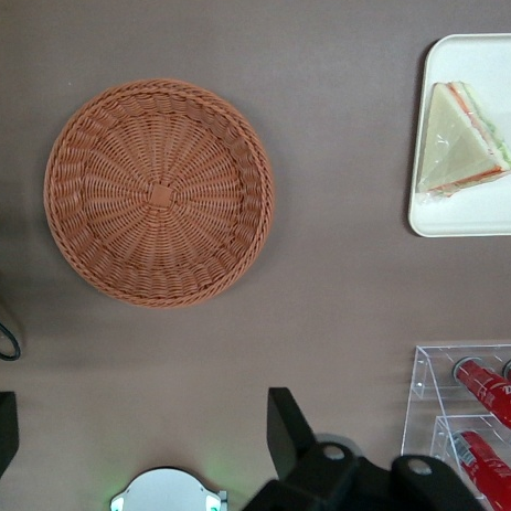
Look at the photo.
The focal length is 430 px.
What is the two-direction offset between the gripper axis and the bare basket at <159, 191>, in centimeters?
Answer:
4.4 left, 6.3 up
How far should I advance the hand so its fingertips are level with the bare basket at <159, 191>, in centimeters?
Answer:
43.6
